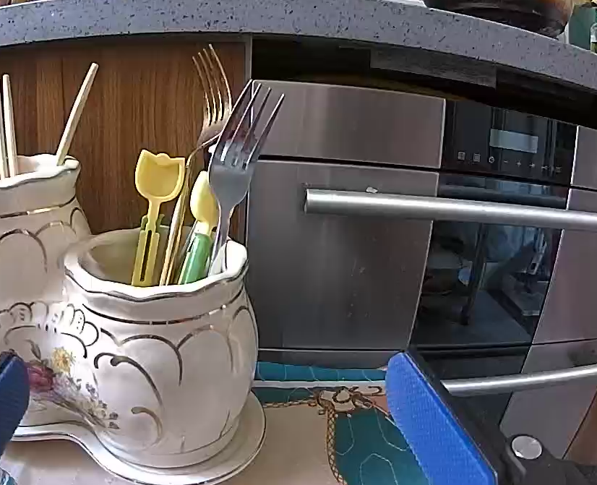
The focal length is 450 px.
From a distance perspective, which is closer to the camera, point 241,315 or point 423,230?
point 241,315

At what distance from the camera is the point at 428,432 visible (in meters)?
0.092

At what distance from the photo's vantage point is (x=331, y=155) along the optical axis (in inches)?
17.19

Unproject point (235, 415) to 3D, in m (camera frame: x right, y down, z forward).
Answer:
(-0.027, 0.082, 0.197)

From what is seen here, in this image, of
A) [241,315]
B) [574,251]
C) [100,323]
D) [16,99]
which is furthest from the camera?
[574,251]

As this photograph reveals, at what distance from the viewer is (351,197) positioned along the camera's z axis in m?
0.410

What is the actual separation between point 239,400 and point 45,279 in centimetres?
10.3

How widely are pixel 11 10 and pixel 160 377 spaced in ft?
1.295

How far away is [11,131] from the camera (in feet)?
0.680

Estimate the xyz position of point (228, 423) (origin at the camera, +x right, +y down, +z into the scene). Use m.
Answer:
(-0.030, 0.085, 0.194)

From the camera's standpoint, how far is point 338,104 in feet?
1.386

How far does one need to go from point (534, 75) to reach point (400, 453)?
15.88 inches

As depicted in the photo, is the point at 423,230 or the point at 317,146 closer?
the point at 317,146

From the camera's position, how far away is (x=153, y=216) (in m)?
0.215

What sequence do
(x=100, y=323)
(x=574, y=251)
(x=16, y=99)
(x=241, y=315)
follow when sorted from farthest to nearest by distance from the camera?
(x=574, y=251), (x=16, y=99), (x=241, y=315), (x=100, y=323)

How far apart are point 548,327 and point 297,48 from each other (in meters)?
0.482

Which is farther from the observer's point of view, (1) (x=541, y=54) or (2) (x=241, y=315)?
(1) (x=541, y=54)

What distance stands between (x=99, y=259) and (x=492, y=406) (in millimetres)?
571

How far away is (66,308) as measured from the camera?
0.169 metres

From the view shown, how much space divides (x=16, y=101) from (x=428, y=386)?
1.524 ft

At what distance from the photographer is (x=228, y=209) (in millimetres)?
216

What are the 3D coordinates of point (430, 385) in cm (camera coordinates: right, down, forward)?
(3.1, 3.2, 9.6)

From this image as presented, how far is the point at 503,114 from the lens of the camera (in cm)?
44.4
